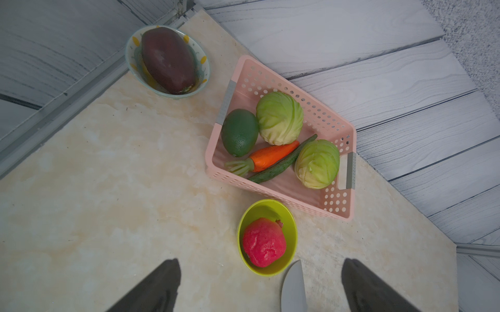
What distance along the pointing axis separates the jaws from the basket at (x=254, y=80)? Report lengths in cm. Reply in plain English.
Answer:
It's 31.1 centimetres.
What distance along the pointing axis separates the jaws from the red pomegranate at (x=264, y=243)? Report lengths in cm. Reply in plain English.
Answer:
It's 11.7 centimetres.
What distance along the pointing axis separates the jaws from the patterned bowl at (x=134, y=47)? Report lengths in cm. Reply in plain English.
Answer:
It's 24.4 centimetres.
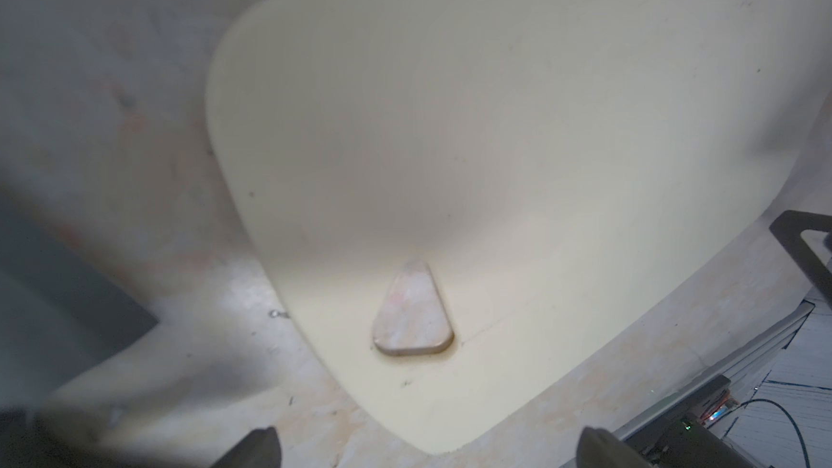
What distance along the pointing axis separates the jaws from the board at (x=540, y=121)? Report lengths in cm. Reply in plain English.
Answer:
It's 3.9 centimetres.
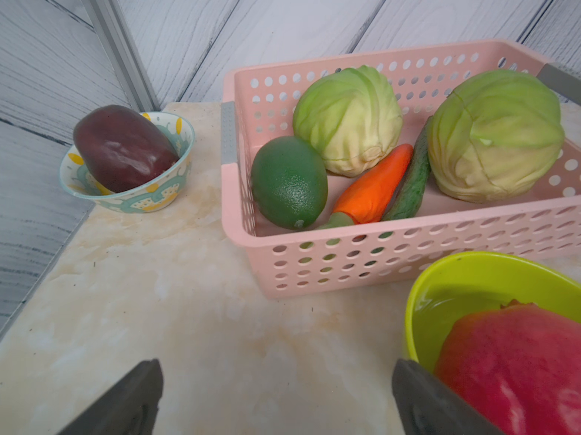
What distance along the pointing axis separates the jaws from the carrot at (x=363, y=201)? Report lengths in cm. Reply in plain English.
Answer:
It's 12.1 centimetres.
